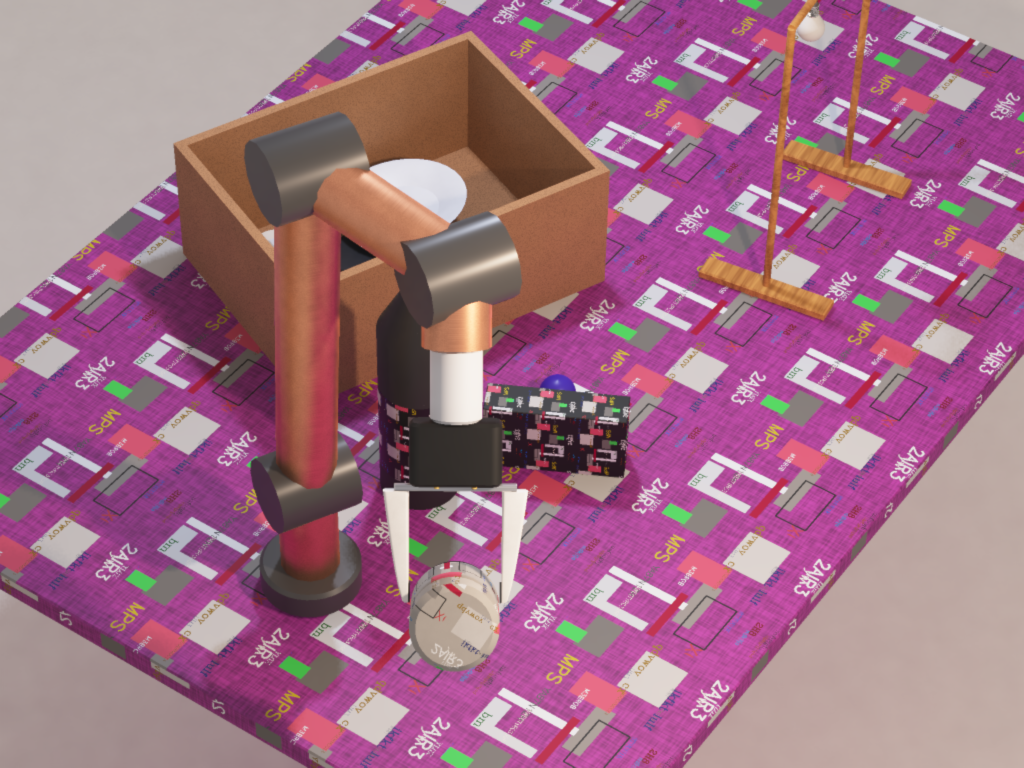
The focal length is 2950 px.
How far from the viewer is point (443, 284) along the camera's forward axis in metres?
2.607

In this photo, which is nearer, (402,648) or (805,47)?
(402,648)

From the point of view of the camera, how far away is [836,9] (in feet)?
12.611

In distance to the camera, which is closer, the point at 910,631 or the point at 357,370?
the point at 357,370

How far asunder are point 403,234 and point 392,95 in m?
0.900

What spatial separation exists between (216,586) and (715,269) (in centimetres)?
73.8

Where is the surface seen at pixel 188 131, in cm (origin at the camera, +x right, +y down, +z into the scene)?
(-53.4, -41.7, 486.7)

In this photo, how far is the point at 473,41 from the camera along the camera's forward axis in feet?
11.525

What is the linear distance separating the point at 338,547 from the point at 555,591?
0.236 meters

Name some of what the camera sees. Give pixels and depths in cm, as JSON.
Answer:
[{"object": "bulb", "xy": [812, 25], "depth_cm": 323.9}, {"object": "jar", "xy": [454, 616], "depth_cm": 265.6}]

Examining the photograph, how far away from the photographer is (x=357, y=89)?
3466 millimetres

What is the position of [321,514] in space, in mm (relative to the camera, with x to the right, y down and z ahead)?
(-194, 133, 3004)

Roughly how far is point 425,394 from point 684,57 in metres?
0.868

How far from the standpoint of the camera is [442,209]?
3471 millimetres

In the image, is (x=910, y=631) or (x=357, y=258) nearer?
(x=357, y=258)

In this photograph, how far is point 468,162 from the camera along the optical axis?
361.2 centimetres

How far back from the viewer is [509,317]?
341.3 cm

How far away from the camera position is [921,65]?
3.763m
